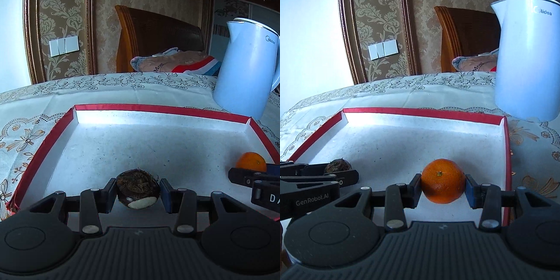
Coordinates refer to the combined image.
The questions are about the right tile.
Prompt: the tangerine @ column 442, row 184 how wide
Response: Roughly 1.4 inches

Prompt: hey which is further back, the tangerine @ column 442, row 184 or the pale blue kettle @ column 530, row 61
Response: The pale blue kettle

